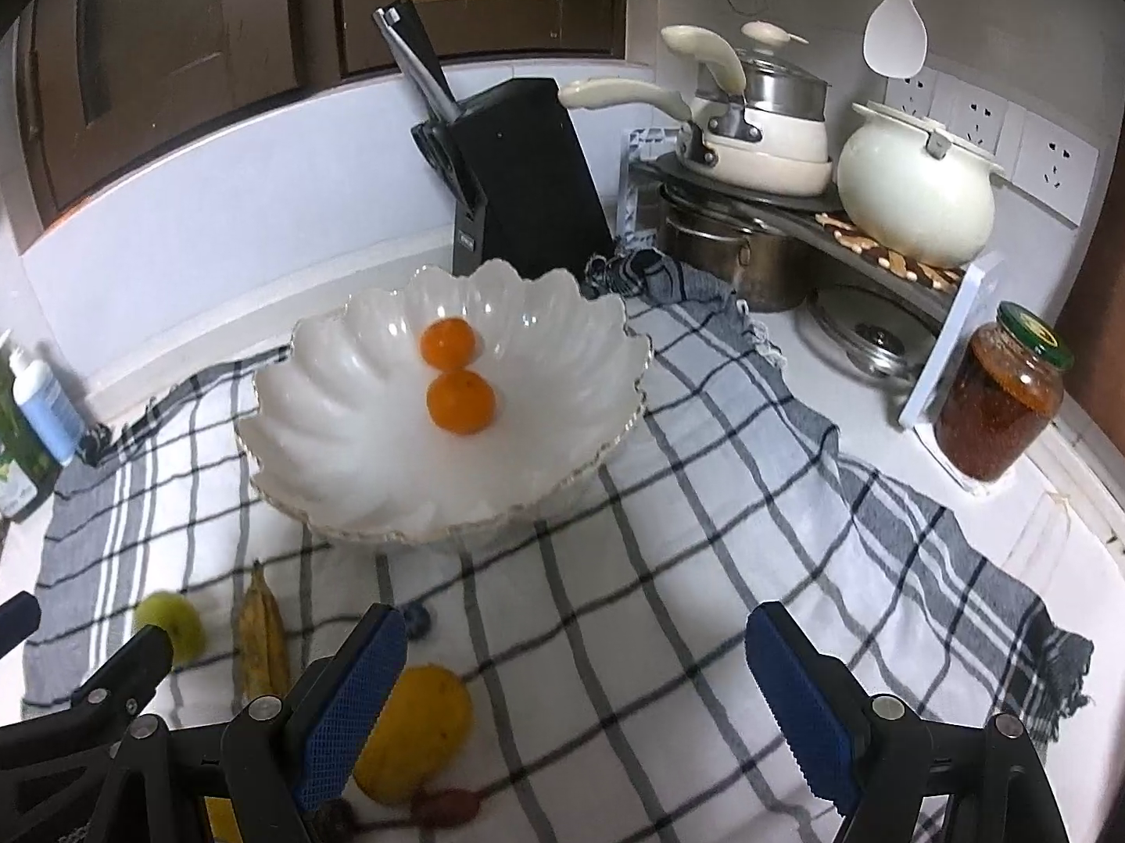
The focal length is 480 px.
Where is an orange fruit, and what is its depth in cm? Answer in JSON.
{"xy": [461, 397], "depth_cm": 31.7}
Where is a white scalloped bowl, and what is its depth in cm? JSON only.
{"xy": [353, 456], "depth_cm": 32.5}
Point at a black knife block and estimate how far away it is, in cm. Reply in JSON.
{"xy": [514, 167], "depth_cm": 36.6}
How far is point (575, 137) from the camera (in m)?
0.370
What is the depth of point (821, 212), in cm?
37.1
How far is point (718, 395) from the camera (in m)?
0.370
